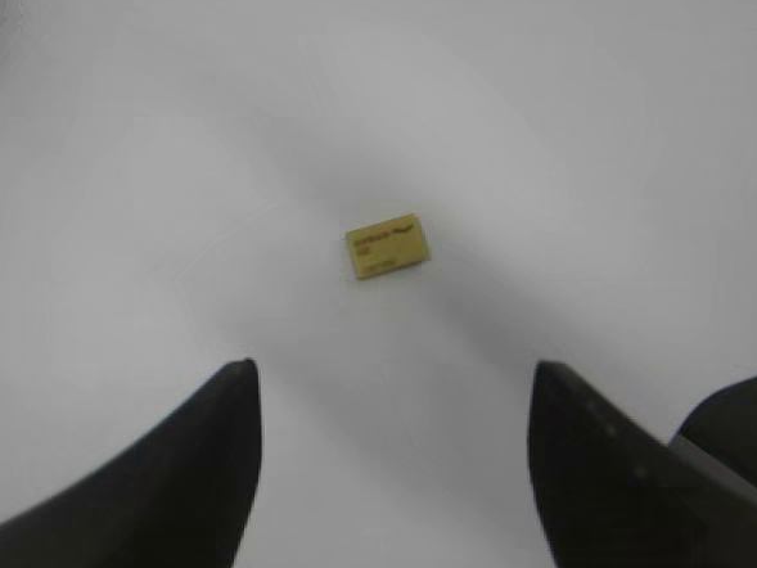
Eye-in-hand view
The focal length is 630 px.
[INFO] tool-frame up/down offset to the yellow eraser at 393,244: down 23 mm
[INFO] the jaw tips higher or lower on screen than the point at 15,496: higher
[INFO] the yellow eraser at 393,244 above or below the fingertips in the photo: above
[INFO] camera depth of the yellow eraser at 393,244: 269 mm
